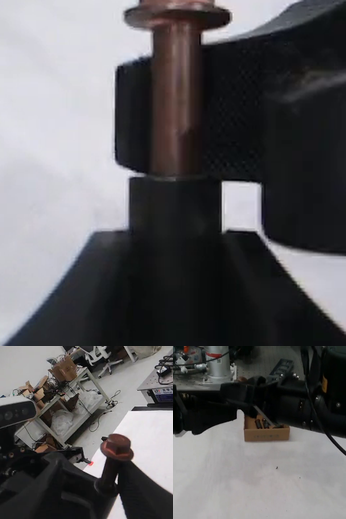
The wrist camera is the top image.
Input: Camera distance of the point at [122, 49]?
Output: Roughly 746 mm.
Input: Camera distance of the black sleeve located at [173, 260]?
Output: Roughly 109 mm.
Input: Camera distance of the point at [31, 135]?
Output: Roughly 575 mm.
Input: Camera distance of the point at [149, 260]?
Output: Roughly 109 mm.
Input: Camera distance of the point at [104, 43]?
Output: Roughly 739 mm.
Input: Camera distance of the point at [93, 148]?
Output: Roughly 604 mm.
